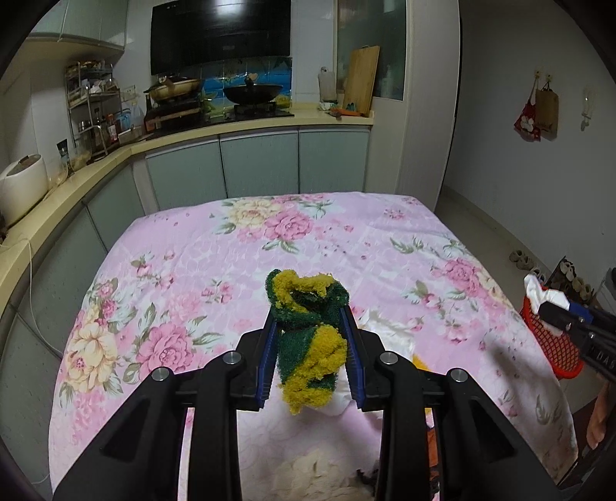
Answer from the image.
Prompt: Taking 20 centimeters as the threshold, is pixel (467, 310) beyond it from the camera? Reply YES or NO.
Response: YES

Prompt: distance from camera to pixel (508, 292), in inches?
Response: around 43.9 inches

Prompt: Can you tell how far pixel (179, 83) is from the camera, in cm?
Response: around 78.7 centimeters

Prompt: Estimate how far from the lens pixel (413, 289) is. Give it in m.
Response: around 0.288 meters

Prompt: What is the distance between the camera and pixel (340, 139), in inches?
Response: around 41.5 inches

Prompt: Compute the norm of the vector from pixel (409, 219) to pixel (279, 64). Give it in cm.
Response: around 140.1 centimeters

